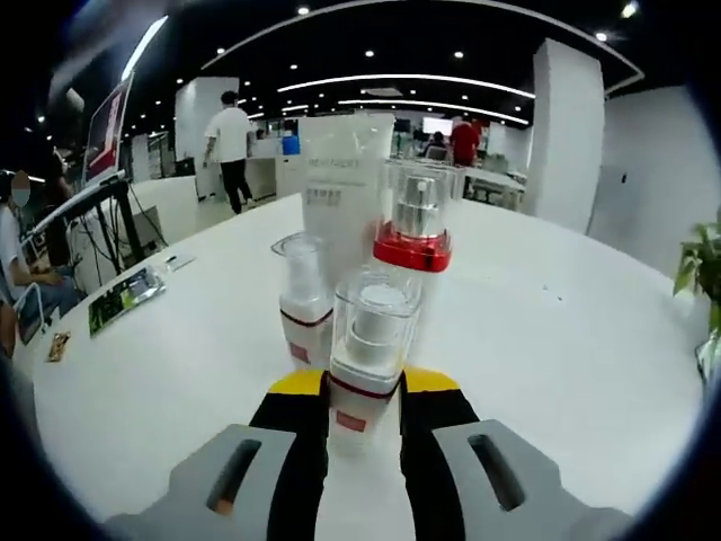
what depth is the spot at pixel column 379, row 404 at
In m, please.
approx. 0.085 metres
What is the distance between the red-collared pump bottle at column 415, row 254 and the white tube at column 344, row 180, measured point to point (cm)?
approx. 5.2 centimetres
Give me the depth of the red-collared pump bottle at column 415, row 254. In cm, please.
approx. 10.1 centimetres
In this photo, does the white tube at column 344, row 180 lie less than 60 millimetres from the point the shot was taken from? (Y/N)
N
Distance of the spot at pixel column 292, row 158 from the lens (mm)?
approx. 2463 millimetres
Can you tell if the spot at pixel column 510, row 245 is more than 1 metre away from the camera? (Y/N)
N
